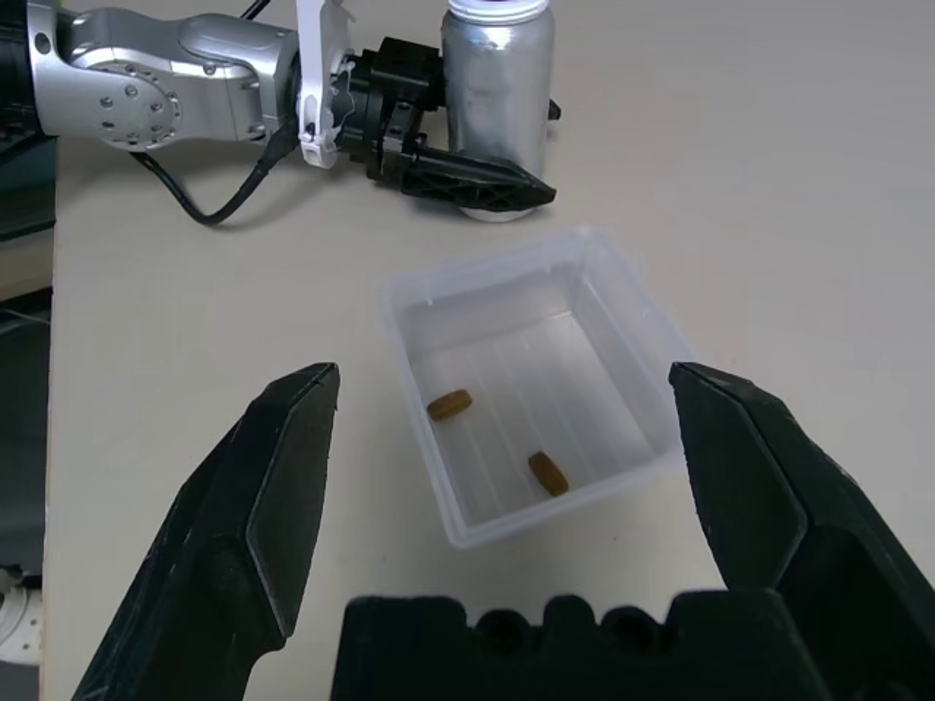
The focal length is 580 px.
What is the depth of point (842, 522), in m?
0.075
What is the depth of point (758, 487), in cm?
8.9
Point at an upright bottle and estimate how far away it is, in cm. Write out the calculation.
Location: (497, 81)
Opposite edges: (447, 88), (550, 88)
Size in the image = 550 - 447 = 103 px
Actual size ≈ 4.9 cm
Distance from the camera = focal length * actual size / size in the image = 580 * 4.9 / 103 = 27.6 cm
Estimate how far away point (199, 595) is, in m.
0.068
